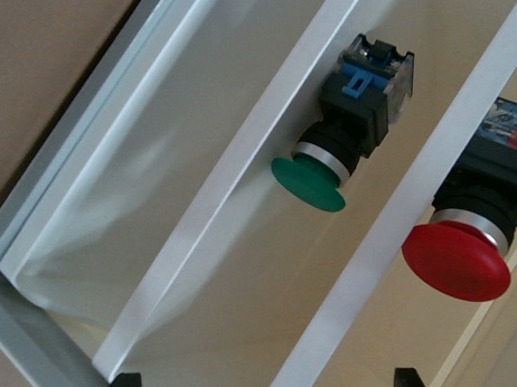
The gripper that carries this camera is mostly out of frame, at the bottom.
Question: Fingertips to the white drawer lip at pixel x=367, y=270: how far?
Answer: 6.0cm

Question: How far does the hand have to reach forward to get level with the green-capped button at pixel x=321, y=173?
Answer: 3.1cm

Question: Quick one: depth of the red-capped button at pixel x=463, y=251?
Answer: 14.0cm

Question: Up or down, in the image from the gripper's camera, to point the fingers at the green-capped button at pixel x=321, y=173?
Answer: Up

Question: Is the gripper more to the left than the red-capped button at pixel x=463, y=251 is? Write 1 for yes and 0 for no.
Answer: 1

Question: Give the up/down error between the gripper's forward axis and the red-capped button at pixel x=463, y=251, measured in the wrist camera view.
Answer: 5.3cm up

